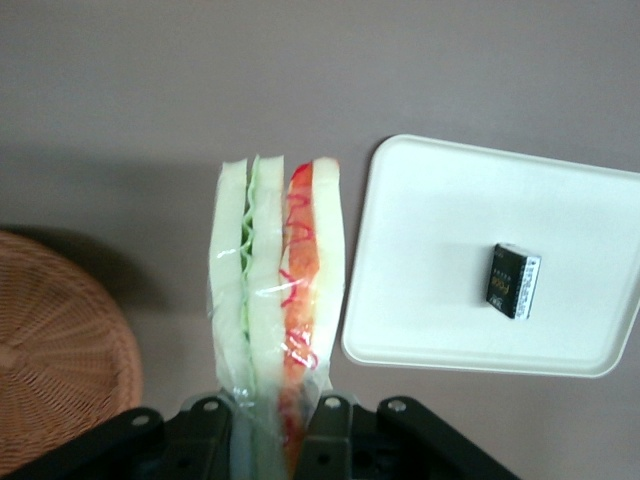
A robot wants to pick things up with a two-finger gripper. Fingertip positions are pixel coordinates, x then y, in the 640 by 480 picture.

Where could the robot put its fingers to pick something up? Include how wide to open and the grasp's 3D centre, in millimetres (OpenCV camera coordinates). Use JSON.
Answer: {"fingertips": [[497, 317], [517, 240]], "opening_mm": 89, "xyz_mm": [202, 38, 423]}

